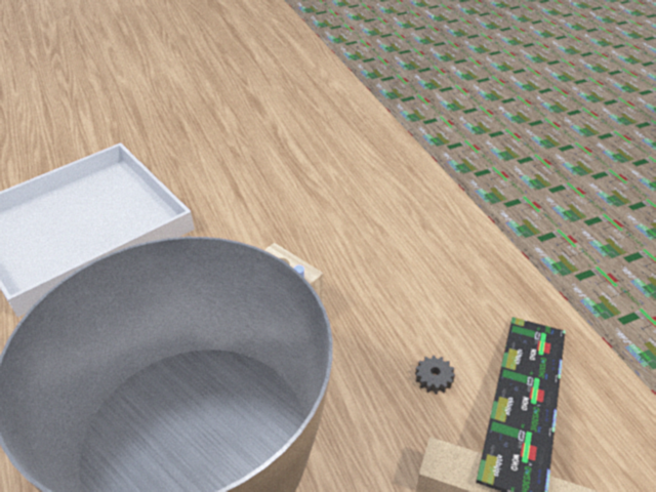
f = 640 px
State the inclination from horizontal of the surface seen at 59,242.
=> 0°
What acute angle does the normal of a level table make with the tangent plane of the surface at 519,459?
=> 80°
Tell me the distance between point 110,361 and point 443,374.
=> 29.5 cm
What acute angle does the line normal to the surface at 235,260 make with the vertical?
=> 83°
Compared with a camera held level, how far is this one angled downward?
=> 44°
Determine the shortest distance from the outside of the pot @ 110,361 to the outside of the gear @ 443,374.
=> 10.2 cm
